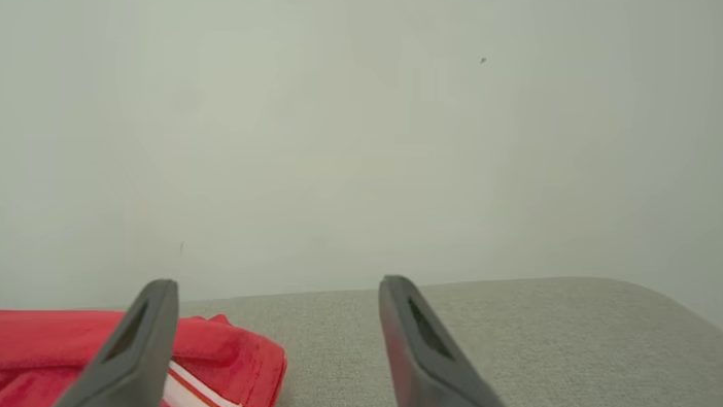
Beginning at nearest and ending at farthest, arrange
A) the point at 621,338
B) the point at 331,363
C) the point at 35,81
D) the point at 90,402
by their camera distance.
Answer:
the point at 90,402 < the point at 331,363 < the point at 621,338 < the point at 35,81

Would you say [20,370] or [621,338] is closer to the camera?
[20,370]

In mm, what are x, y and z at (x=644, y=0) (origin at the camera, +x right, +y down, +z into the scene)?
(307, -219, 623)

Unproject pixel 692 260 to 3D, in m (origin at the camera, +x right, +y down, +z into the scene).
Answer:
(0.430, 0.076, 0.700)

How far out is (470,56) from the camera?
2.041 feet

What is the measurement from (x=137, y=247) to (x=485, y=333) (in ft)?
1.505

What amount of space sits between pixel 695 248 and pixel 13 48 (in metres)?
0.881

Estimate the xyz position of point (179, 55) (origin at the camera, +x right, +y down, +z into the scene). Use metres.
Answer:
(-0.211, -0.172, 0.593)

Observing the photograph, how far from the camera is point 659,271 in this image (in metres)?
0.700

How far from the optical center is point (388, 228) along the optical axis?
658 millimetres

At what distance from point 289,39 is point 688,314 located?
1.600 feet

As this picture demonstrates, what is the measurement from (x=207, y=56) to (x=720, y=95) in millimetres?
598

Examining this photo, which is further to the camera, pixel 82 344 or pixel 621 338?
pixel 621 338

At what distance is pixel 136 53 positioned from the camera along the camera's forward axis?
0.588m

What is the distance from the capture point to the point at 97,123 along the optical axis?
0.599 meters

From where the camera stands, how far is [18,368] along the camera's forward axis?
25.4 centimetres

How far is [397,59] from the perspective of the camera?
61.6cm

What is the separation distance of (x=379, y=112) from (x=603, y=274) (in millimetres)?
364

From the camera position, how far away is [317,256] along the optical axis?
659 mm

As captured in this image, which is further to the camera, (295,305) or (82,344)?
(295,305)

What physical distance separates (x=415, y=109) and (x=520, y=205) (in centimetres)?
18.0

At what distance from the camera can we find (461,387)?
0.256 feet

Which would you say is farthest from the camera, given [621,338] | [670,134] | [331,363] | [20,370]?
[670,134]
